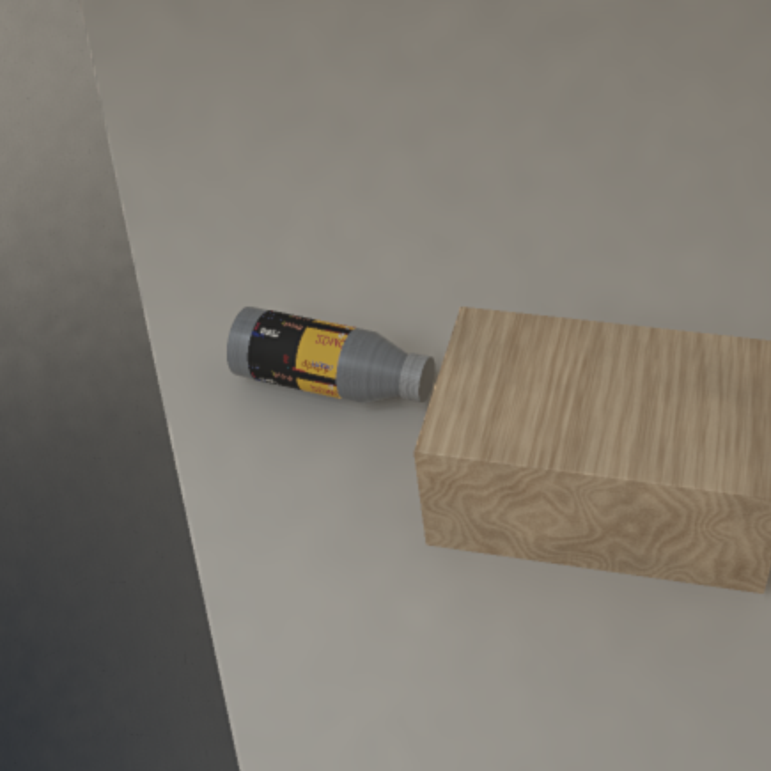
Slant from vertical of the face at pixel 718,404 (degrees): 90
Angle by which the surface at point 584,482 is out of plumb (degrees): 1
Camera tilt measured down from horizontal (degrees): 46
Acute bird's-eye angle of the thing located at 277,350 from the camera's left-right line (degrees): 22
